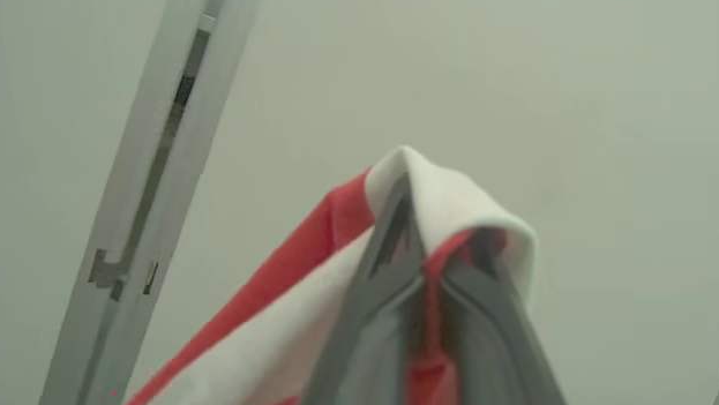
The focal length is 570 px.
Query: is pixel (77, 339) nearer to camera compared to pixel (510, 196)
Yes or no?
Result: yes
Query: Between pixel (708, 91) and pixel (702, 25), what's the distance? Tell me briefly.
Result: Roughly 10.3 cm in a straight line.
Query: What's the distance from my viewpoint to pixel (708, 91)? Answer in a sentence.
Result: I'd say 82.7 cm.
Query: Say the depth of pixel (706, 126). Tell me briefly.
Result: About 84.3 cm.
